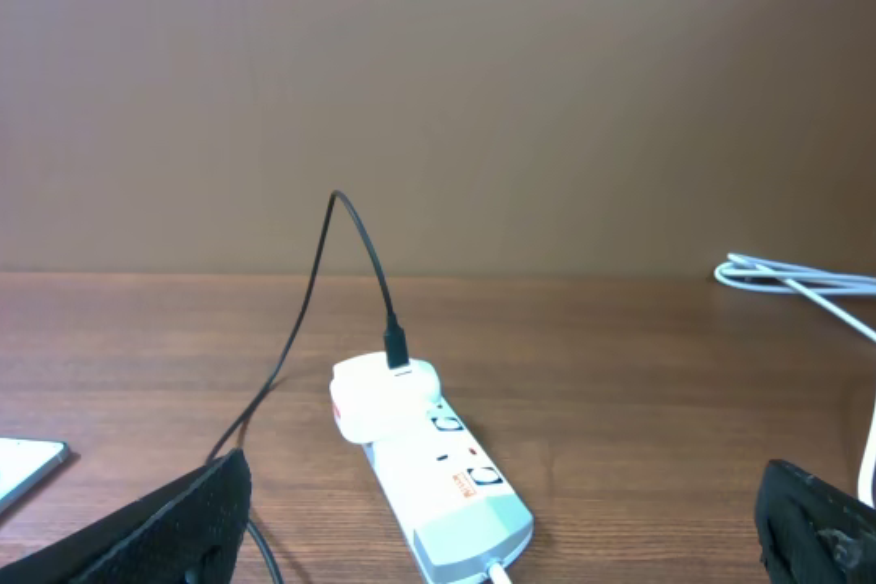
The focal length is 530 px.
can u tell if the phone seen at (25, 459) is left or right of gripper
Left.
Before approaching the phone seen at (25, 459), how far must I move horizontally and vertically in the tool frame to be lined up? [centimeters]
31.2 cm to the left; 16.9 cm down.
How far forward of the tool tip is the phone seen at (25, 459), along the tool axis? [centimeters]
18.8 cm.
